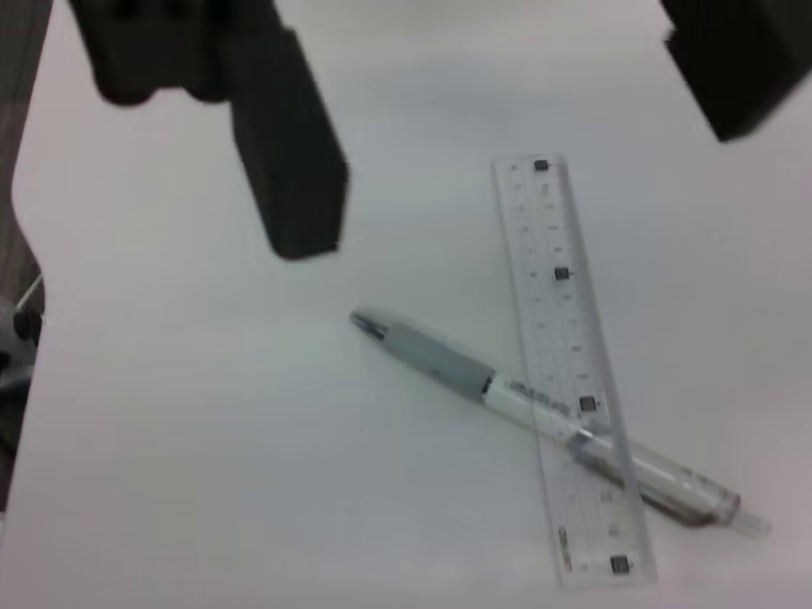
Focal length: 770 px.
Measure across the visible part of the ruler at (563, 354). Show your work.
Physical span ~ 15.7 cm
Edges: (524, 157), (610, 585)
Span in pixels = sqrt((610 - 524)**2 + (585 - 157)**2) = 437 px
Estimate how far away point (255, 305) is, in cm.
27.9
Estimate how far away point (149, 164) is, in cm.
30.8
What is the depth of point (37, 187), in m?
0.307
